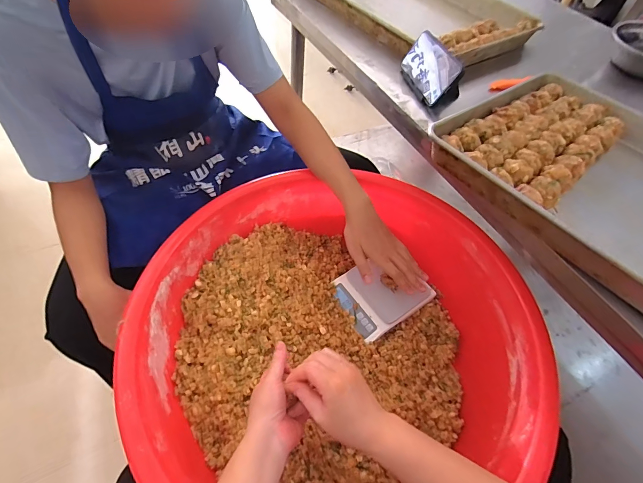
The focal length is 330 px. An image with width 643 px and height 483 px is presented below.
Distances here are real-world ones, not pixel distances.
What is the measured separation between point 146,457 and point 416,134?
2.066 feet

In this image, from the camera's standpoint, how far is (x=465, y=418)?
556 mm

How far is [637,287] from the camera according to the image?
367 mm

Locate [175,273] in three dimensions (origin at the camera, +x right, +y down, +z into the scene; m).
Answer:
(-0.248, 0.055, 0.566)

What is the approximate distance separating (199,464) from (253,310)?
23.6cm

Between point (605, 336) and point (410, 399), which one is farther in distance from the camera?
point (410, 399)

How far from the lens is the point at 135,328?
48.0 cm

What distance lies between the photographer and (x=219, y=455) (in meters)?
0.48

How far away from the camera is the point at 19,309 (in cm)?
109.3

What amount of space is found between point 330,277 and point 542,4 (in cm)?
105.5

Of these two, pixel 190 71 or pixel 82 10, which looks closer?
pixel 82 10

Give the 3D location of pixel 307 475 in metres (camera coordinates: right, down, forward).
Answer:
(-0.020, 0.323, 0.457)

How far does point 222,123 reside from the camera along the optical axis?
86.1 cm

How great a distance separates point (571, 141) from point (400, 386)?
499 millimetres

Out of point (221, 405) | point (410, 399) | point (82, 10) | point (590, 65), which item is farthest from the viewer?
point (590, 65)

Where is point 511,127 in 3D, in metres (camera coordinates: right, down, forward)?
(0.316, -0.188, 0.550)

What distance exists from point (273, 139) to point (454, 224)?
492 millimetres

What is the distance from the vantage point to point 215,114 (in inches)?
32.79

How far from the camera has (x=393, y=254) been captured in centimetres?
62.0

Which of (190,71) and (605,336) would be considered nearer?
(605,336)

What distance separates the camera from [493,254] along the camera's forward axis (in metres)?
0.59

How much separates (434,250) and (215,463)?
1.747 ft

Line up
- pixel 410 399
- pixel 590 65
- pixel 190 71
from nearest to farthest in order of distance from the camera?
pixel 410 399 → pixel 190 71 → pixel 590 65
